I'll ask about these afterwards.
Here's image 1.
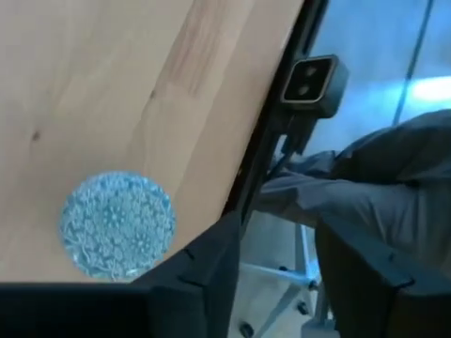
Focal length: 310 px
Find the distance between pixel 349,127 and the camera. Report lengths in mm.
1717

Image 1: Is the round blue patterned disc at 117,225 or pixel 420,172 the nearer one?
round blue patterned disc at 117,225

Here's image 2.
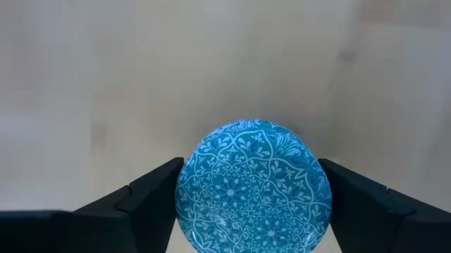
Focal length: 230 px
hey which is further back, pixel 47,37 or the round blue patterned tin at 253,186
pixel 47,37

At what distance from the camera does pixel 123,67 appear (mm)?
134

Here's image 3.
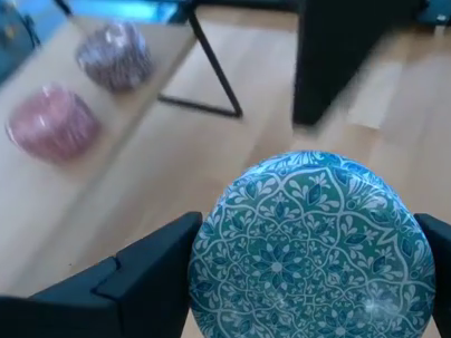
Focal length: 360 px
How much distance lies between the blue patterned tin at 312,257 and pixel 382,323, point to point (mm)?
24

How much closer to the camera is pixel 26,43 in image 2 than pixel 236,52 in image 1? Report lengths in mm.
109

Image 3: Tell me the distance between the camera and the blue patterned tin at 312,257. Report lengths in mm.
83

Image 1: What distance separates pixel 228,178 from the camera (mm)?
263

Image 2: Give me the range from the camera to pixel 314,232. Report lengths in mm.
86

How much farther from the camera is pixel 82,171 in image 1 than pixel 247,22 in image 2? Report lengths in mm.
87

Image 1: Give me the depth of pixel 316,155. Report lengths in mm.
1065

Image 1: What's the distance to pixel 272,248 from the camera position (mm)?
1364

